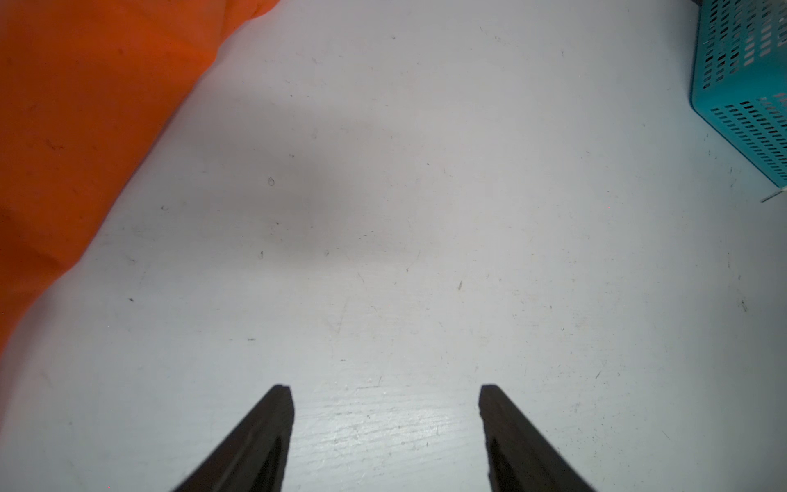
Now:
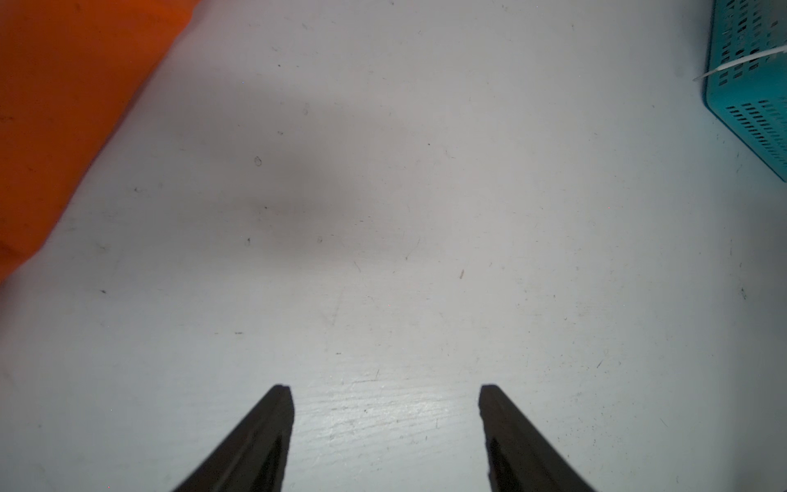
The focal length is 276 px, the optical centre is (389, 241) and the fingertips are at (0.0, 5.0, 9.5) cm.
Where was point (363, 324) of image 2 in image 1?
[366, 333]
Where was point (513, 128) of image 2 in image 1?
[508, 144]
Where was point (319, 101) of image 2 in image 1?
[327, 127]
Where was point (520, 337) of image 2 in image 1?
[518, 346]
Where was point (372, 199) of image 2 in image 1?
[375, 214]
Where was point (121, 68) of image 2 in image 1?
[154, 102]
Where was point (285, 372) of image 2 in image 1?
[292, 378]
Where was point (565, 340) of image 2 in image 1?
[563, 350]
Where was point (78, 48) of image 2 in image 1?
[119, 86]
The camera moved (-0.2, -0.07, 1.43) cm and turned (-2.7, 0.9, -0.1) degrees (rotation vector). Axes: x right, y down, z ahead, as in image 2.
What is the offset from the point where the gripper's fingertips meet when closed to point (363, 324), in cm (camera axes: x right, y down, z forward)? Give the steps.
Same point in image 1: (366, 333)
Lens distortion: small
Without the rotation = (366, 333) rotated by (2.7, -0.9, 0.1) degrees = (362, 319)
Disparity in y = 319 - 324 = -5 px, too small to triangulate
Depth ≈ 19.5 cm
Right of the camera ≈ -1.9 cm
Down from the camera ≈ 5.5 cm
Offset = (right, down, depth) - fingertips = (-1.9, 5.5, 19.5) - (0.0, 5.0, 9.5) = (-1.9, 0.5, 10.0) cm
Between the fingers? no
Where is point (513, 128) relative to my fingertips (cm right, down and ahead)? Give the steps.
Same point in image 1: (508, 144)
Lens distortion: small
Without the rotation = (508, 144) rotated by (2.7, -0.9, 0.1) degrees = (505, 130)
Disparity in x = 505 - 513 = -8 px, too small to triangulate
Depth ≈ 25.2 cm
Right of the camera ≈ 11.3 cm
Down from the camera ≈ -9.7 cm
Offset = (right, down, depth) - fingertips = (11.3, -9.7, 25.2) - (0.0, 5.0, 9.5) = (11.3, -14.7, 15.7) cm
Between the fingers? no
